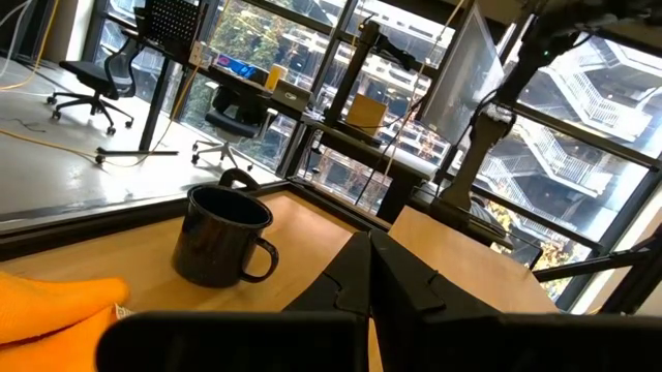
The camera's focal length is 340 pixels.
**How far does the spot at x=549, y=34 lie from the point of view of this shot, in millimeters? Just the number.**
553

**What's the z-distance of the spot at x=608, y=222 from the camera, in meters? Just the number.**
2.995

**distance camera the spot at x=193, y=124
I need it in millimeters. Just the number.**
3510

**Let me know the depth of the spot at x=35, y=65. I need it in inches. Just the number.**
128.9

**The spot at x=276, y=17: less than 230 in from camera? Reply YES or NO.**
YES

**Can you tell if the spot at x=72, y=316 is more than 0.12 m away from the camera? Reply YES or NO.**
YES

